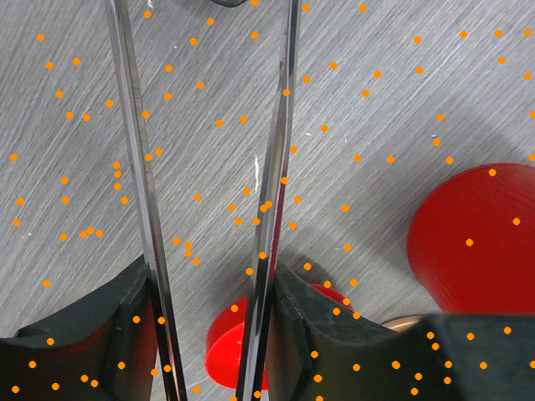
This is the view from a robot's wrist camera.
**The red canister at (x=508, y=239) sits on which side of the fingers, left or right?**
Right.

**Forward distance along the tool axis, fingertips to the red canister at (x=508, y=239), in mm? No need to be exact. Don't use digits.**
Twenty-eight millimetres.

